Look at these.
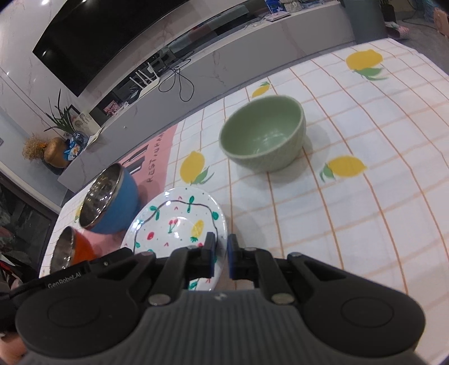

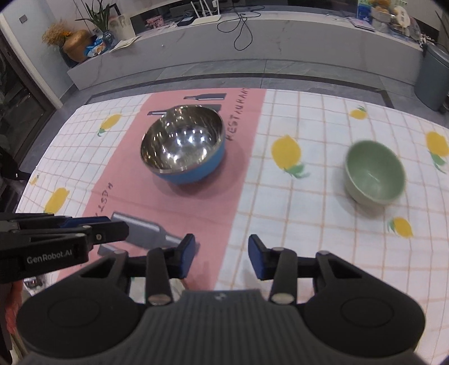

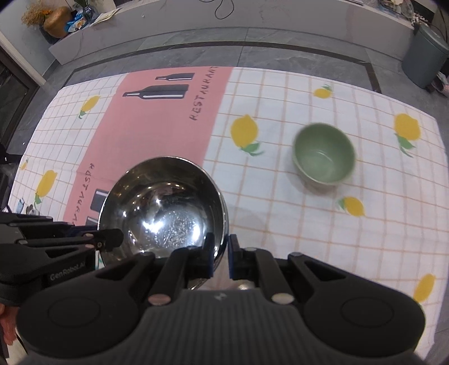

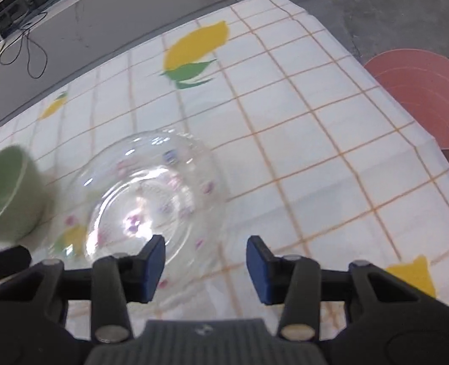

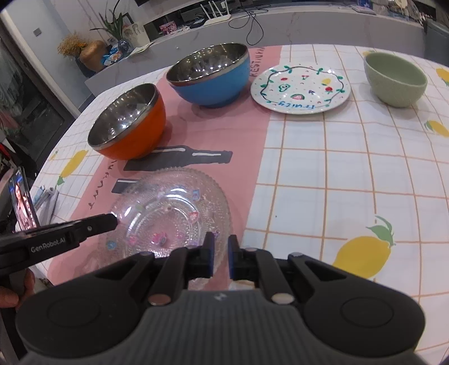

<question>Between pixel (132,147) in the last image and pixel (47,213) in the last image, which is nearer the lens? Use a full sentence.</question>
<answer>When pixel (47,213) in the last image and pixel (132,147) in the last image are compared by distance to the camera, the closer is pixel (132,147) in the last image.</answer>
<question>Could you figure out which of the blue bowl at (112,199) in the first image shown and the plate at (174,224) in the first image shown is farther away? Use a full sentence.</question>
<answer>Out of the blue bowl at (112,199) in the first image shown and the plate at (174,224) in the first image shown, the one further from the camera is the blue bowl.</answer>
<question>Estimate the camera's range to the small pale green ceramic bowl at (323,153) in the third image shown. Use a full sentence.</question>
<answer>The small pale green ceramic bowl at (323,153) in the third image shown appears at a camera distance of 30.7 centimetres.</answer>
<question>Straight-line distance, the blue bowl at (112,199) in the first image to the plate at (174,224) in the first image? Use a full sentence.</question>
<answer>The direct distance between the blue bowl at (112,199) in the first image and the plate at (174,224) in the first image works out to 13.7 centimetres.</answer>
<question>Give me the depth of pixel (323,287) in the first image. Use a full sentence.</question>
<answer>The estimated depth of pixel (323,287) in the first image from the camera is 5.8 centimetres.</answer>
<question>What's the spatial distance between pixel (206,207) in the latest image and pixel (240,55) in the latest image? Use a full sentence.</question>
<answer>distance from pixel (206,207) in the latest image to pixel (240,55) in the latest image is roughly 24.0 centimetres</answer>
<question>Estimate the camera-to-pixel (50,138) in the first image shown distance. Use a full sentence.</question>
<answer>The camera is separated from pixel (50,138) in the first image shown by 173.6 centimetres.</answer>
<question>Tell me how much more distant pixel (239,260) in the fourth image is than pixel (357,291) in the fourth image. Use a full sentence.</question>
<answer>The extra depth of pixel (239,260) in the fourth image over pixel (357,291) in the fourth image is 12.1 centimetres.</answer>
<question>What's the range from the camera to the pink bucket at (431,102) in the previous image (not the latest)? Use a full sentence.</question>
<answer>The distance between the lens and the pink bucket at (431,102) in the previous image (not the latest) is 49.9 centimetres.</answer>
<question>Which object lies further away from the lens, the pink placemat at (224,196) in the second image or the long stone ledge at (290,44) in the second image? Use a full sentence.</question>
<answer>Out of the pink placemat at (224,196) in the second image and the long stone ledge at (290,44) in the second image, the one further from the camera is the long stone ledge.</answer>
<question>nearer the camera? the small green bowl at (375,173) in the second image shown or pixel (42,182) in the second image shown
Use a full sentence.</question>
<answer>Of the small green bowl at (375,173) in the second image shown and pixel (42,182) in the second image shown, nearest the camera position is the small green bowl at (375,173) in the second image shown.</answer>
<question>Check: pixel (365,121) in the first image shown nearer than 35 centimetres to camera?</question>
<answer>Yep.</answer>
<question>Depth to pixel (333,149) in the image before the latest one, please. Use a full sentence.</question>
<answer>Pixel (333,149) in the image before the latest one sits 21.7 centimetres from the camera.</answer>
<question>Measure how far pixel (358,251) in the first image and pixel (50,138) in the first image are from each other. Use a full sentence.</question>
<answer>Measured point to point, pixel (358,251) in the first image and pixel (50,138) in the first image are 267.6 centimetres apart.</answer>
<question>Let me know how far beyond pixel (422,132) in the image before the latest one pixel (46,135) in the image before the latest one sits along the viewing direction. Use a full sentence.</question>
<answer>Relative to pixel (422,132) in the image before the latest one, pixel (46,135) in the image before the latest one is further back by 14.5 centimetres.</answer>
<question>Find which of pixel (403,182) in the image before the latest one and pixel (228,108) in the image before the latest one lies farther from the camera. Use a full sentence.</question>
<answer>Comparing pixel (403,182) in the image before the latest one with pixel (228,108) in the image before the latest one, the object at greater depth is pixel (228,108) in the image before the latest one.</answer>
